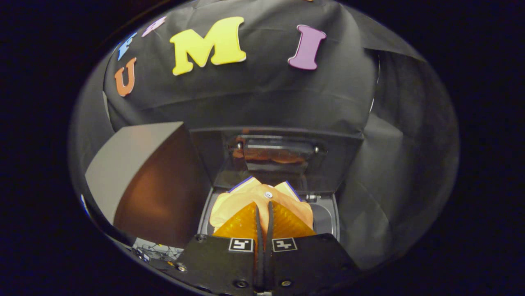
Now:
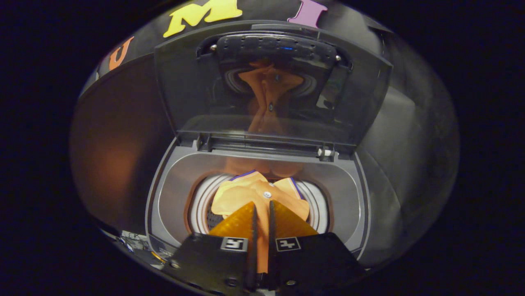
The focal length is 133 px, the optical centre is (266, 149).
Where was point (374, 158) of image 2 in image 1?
[366, 185]
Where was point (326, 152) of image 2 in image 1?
[311, 196]
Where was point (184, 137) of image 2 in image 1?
[218, 188]
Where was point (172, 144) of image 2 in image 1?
[211, 193]
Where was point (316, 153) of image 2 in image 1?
[304, 197]
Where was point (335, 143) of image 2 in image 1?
[318, 191]
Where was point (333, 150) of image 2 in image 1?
[316, 195]
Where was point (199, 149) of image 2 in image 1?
hidden
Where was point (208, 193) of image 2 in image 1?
hidden
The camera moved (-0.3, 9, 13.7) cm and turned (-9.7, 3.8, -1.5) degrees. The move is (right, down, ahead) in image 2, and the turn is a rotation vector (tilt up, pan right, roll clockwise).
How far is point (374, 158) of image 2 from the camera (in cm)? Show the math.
Match in image 1: (366, 185)
Lens distortion: too large to triangulate
Depth by eye: about 42.9 cm
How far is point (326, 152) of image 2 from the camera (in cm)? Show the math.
Match in image 1: (311, 196)
Lens distortion: too large to triangulate
Depth by eye: about 22.2 cm
